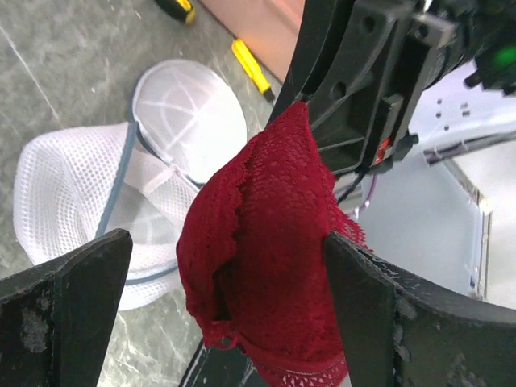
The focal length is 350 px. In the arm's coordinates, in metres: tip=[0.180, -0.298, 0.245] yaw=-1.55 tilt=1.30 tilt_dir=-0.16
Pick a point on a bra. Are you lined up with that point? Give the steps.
Bra: at (270, 234)
Where the gripper would land if lowered vertically: (217, 239)
Gap right in the image: about 0.017 m
Gap up in the image: about 0.002 m
Image right, in the arm's axes = (cos(yaw), sin(yaw)) = (cos(-1.55), sin(-1.55)) = (0.021, -1.000)
Image up, in the arm's axes = (-sin(yaw), cos(yaw)) = (1.000, 0.021)
Move = gap right * image right + gap up * image up = 0.017 * (0.021, -1.000) + 0.002 * (1.000, 0.021) = (0.002, -0.017) m
Goal = tip + move = (0.180, -0.298) + (0.002, -0.017) = (0.182, -0.315) m
Length of the move = sqrt(0.002^2 + (-0.017)^2) = 0.017 m
Lined up (within 0.02 m)? 0.017 < 0.02, so yes
